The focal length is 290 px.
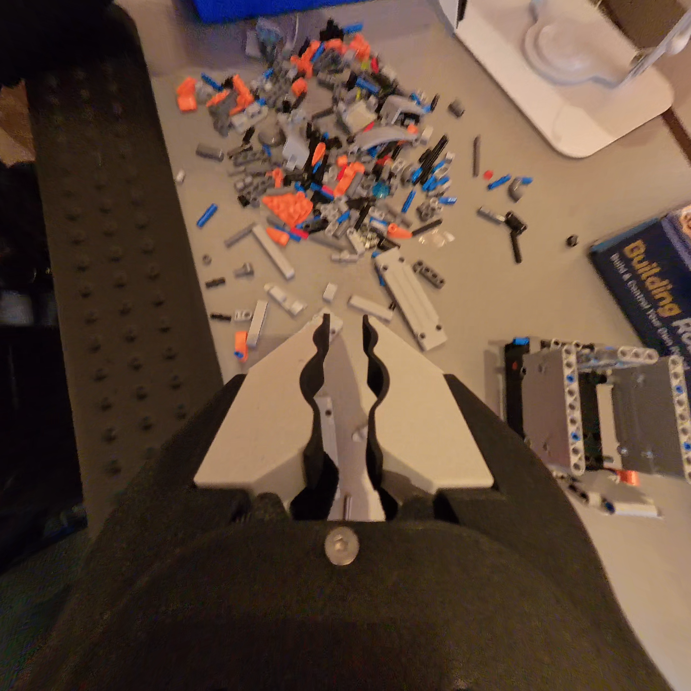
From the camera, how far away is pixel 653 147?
0.987 ft

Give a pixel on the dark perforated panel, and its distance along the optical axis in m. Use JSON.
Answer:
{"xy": [112, 224], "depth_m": 0.227}

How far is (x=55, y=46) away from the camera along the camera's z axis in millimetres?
247

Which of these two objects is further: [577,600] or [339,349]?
[339,349]

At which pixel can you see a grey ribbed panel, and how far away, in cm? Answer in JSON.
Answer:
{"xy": [409, 303], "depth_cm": 24.0}

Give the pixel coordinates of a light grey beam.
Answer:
(327, 422)

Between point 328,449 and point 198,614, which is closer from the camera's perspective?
point 198,614

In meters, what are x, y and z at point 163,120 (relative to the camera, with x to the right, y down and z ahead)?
(-0.171, -0.211, 0.272)

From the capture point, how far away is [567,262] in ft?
0.878

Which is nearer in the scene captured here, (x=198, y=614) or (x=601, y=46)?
(x=198, y=614)

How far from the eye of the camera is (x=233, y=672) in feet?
0.123

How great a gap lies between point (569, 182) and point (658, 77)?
0.179 metres

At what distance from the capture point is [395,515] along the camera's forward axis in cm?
21.4

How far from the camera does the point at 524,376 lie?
0.680 feet

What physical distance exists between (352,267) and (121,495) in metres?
0.235

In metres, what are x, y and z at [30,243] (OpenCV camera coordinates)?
(-0.254, -0.082, 0.234)

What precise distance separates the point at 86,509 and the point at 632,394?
366 mm

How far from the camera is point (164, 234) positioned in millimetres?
231

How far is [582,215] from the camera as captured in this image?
279 mm

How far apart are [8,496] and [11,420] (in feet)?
0.196
